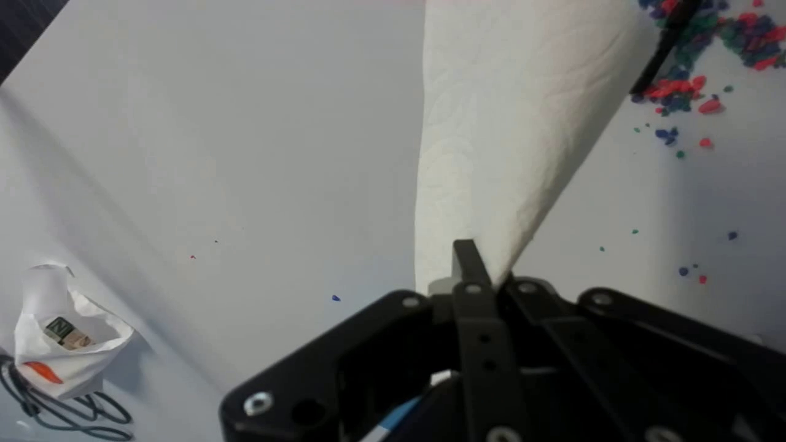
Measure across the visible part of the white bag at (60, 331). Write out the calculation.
Real size ≈ 15.4 cm
Edge pixels: (22, 374), (90, 300)
Apparent size = √((90 − 22)² + (374 − 300)²) = 100 px
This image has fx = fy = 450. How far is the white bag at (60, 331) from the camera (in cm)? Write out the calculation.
Distance = focal length × real size / apparent size = 450 × 15.4 / 100 = 69.3 cm
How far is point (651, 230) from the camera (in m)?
0.334
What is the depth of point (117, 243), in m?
0.614
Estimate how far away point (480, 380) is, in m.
0.086
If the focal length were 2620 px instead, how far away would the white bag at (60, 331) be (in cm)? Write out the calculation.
Distance = focal length × real size / apparent size = 2620 × 15.4 / 100 = 403.5 cm
